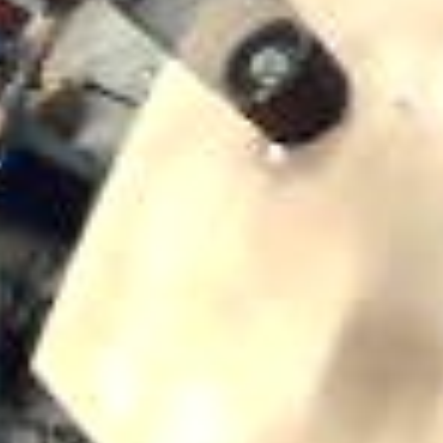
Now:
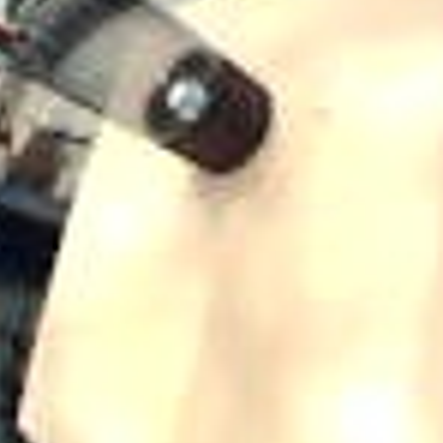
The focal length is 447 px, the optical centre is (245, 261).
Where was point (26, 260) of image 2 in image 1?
[49, 206]
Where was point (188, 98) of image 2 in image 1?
[271, 65]
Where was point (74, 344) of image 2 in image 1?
[105, 294]
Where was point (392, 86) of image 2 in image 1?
out of view
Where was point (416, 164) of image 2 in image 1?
out of view
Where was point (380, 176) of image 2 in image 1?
out of view
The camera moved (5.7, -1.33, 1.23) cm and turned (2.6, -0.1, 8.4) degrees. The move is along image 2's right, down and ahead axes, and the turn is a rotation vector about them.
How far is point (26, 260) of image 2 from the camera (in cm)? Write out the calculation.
Same point in image 1: (49, 206)
Lens distortion: too large to triangulate
Depth ≈ 227.5 cm
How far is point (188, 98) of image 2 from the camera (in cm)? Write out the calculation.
Same point in image 1: (271, 65)
Lens distortion: too large to triangulate
Depth ≈ 39.4 cm
